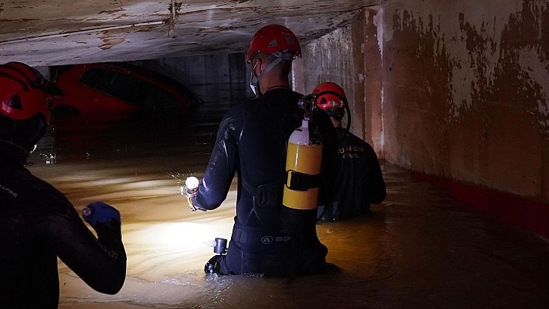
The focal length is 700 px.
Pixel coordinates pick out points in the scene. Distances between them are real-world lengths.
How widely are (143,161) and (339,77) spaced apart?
11.4 ft

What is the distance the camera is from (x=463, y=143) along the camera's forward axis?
22.7ft

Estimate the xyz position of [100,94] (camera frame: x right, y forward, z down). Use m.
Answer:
(-4.96, 19.81, -1.70)

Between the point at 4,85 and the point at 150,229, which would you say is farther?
the point at 150,229

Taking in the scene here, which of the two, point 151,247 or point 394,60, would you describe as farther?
point 394,60

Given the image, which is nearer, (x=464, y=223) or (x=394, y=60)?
(x=464, y=223)

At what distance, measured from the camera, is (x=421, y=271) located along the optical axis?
4.95 meters

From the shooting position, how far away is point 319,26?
11294 millimetres

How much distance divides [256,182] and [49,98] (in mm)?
1849

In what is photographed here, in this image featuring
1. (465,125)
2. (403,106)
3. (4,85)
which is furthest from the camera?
(403,106)

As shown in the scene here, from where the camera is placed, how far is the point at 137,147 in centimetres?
1271

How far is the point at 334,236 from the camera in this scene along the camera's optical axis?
608cm

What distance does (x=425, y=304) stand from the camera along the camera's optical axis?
4.30 m

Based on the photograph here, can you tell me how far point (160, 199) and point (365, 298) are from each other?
3.96 meters

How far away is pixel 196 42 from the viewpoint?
11513 mm

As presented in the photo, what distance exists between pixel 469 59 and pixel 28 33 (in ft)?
15.9

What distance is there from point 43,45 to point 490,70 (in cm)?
578

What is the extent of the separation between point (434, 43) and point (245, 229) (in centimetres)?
365

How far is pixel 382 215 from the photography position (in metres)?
6.67

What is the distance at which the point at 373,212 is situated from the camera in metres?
6.83

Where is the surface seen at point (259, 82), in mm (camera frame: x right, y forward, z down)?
(-112, 4844, -488)

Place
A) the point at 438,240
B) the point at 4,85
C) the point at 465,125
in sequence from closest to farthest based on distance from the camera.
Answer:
the point at 4,85, the point at 438,240, the point at 465,125

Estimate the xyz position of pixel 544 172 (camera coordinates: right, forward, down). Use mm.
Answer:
(2039, 5521, 141)
